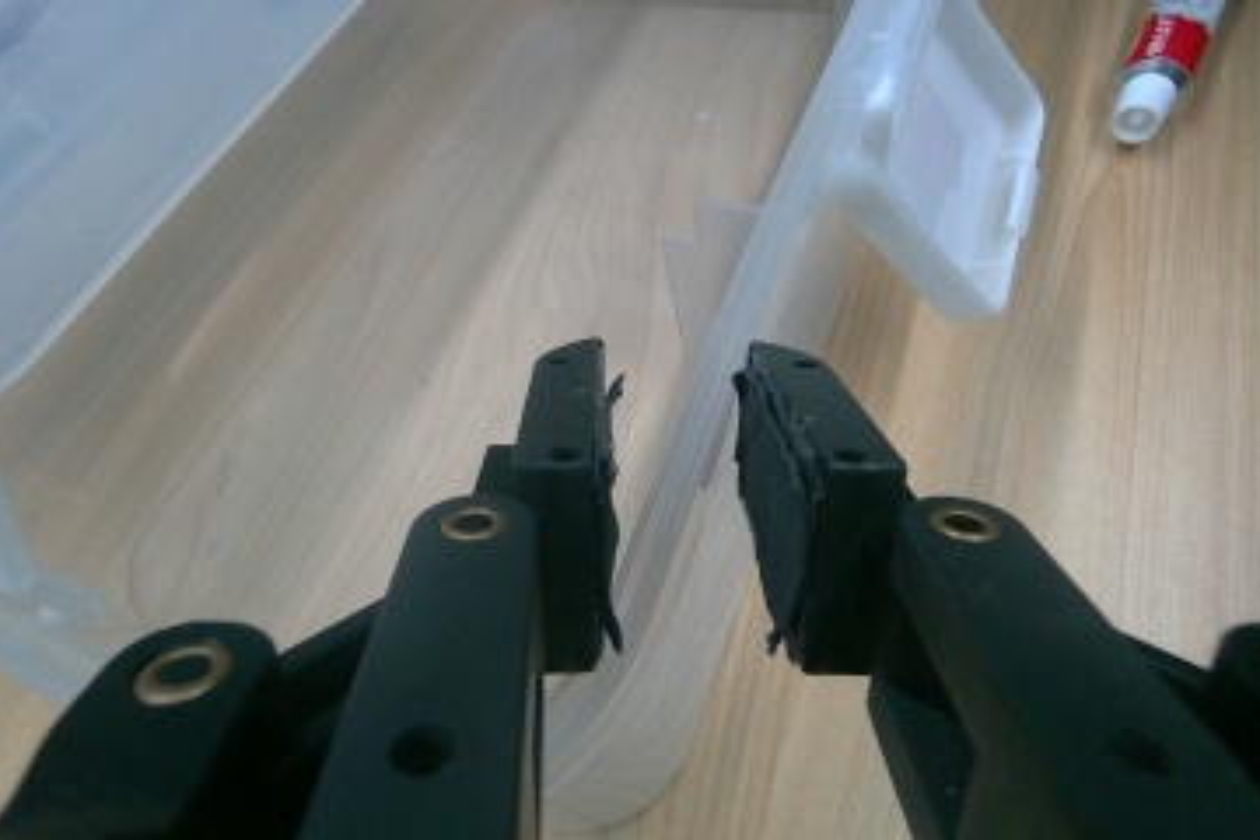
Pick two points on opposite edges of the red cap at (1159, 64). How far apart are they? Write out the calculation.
Physical size ≈ 1.9 cm
Opposite edges: (1133, 52), (1193, 80)
Size in the image = √((1193 - 1133)² + (80 - 52)²) = 66 px
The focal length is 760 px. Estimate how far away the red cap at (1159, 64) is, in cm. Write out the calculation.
Depth = focal length · physical size / size in the image = 760 · 1.9 / 66 = 21.9 cm
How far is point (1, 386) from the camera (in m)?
0.274
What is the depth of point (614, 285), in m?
0.249
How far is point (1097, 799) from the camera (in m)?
0.046
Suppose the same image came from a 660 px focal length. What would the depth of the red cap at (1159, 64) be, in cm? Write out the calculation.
Depth = focal length · physical size / size in the image = 660 · 1.9 / 66 = 19.0 cm
